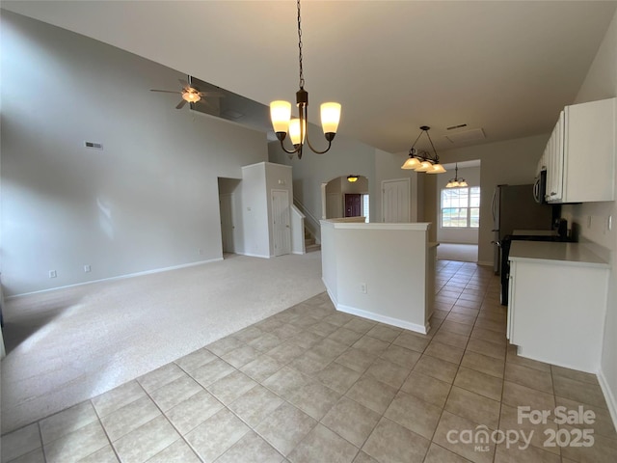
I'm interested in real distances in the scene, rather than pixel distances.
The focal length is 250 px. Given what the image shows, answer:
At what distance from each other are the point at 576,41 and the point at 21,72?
753 centimetres

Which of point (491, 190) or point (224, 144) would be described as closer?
point (491, 190)

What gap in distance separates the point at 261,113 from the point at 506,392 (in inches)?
354

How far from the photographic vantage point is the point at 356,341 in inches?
98.3

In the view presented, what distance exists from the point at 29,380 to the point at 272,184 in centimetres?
579

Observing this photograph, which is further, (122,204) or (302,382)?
(122,204)

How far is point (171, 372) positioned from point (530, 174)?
6750 mm

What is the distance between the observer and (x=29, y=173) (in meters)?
4.30

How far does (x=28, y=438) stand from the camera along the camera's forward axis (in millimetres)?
1531

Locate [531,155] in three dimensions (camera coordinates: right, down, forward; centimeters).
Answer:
(445, -151, 493)

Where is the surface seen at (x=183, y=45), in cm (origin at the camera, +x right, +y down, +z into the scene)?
(-102, -152, 203)

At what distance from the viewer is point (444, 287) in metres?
4.07

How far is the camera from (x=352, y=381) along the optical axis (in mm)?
1936

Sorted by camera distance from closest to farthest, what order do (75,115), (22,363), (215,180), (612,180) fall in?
1. (612,180)
2. (22,363)
3. (75,115)
4. (215,180)

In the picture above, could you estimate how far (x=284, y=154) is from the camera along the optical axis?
30.5 feet

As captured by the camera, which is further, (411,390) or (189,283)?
(189,283)

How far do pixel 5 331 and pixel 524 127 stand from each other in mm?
8156

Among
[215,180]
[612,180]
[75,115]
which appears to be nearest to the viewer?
[612,180]

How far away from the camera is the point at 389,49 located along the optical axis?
2.12 meters

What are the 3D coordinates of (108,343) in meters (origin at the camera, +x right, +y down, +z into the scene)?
(-2.16, 1.21, 2.66)

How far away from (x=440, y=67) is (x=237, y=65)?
6.36 feet

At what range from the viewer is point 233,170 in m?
7.23

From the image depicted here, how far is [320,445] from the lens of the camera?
4.65ft
